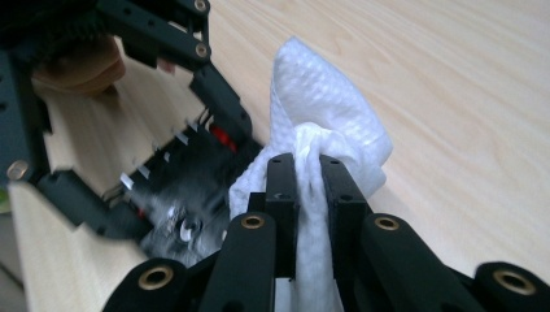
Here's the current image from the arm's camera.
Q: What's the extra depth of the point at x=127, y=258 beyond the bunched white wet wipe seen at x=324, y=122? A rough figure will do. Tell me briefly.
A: My estimate is 35 millimetres.
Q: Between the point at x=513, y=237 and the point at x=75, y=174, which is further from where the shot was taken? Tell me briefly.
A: My answer is the point at x=513, y=237.
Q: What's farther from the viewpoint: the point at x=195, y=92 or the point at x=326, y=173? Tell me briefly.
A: The point at x=195, y=92, it's more distant.
